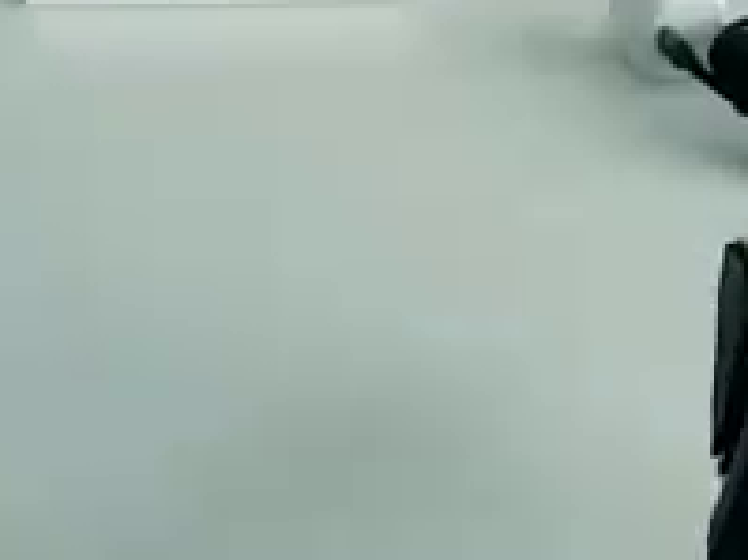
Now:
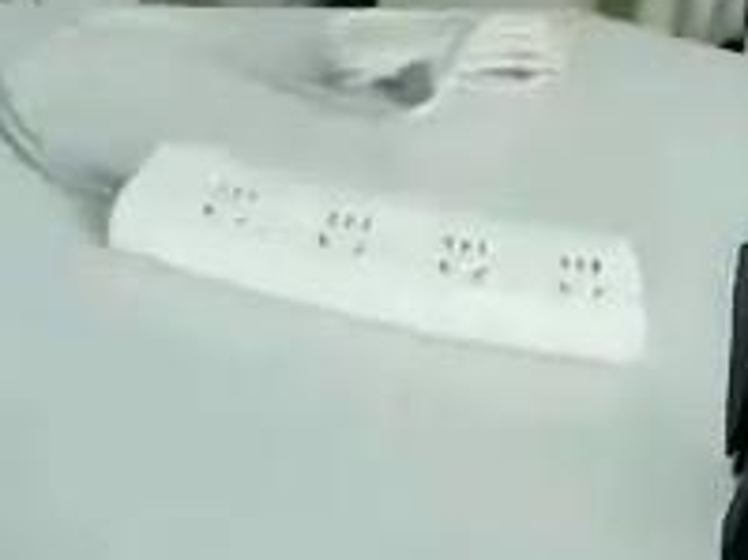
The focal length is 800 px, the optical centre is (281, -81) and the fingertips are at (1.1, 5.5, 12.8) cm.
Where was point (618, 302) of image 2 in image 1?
out of view
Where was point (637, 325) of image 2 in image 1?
out of view
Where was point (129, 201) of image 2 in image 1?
out of view
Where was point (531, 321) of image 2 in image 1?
out of view
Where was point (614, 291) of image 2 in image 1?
out of view
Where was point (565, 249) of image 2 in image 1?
out of view
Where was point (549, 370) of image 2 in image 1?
[372, 11]
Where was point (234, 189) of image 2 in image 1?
out of view
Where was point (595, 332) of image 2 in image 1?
out of view
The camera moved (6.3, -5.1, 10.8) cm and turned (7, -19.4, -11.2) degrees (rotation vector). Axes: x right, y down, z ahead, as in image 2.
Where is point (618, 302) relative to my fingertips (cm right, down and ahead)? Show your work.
Match in image 1: out of view, so can't triangulate
Estimated depth ≈ 24.1 cm
Right of the camera ≈ 11.9 cm
Down from the camera ≈ 13.6 cm
From the fingertips = (right, down, depth) - fingertips = (11.9, 13.6, 24.1) - (1.1, 5.5, 12.8) = (10.8, 8.1, 11.3) cm
Between the fingers? no
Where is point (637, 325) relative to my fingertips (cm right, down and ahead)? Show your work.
Match in image 1: out of view, so can't triangulate
Estimated depth ≈ 24.4 cm
Right of the camera ≈ 13.0 cm
Down from the camera ≈ 14.9 cm
From the fingertips = (right, down, depth) - fingertips = (13.0, 14.9, 24.4) - (1.1, 5.5, 12.8) = (11.9, 9.4, 11.6) cm
Between the fingers? no
